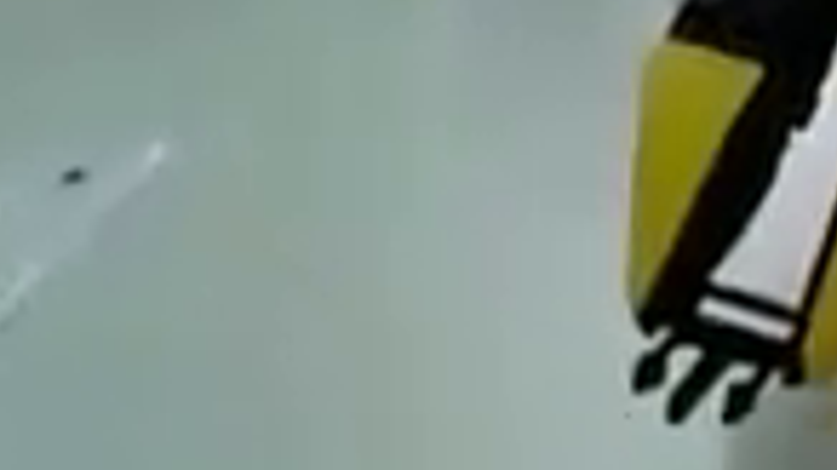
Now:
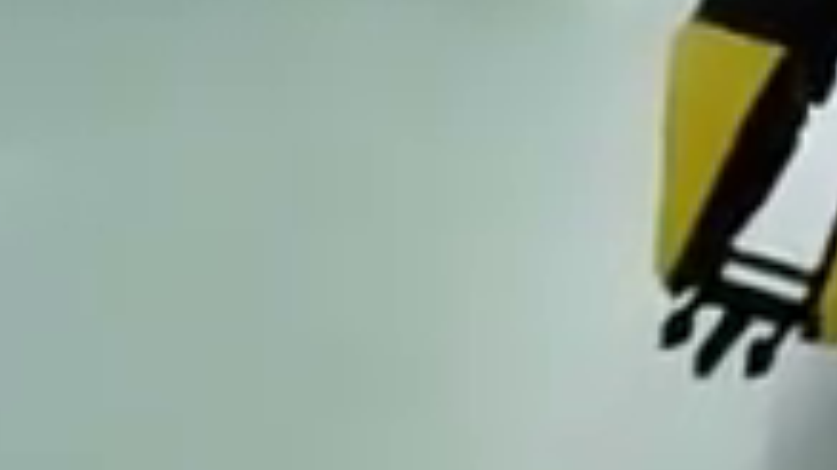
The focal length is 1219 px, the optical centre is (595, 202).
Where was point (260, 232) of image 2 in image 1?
[435, 258]
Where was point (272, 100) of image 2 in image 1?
[407, 107]
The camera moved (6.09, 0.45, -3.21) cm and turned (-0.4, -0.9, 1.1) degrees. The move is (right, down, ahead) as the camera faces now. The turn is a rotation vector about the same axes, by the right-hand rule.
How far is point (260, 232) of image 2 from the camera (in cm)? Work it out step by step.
Same point in image 1: (435, 258)
Lens distortion: too large to triangulate
Estimated depth: about 34.2 cm
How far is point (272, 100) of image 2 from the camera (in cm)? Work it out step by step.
Same point in image 1: (407, 107)
Lens distortion: too large to triangulate
Estimated depth: about 42.8 cm
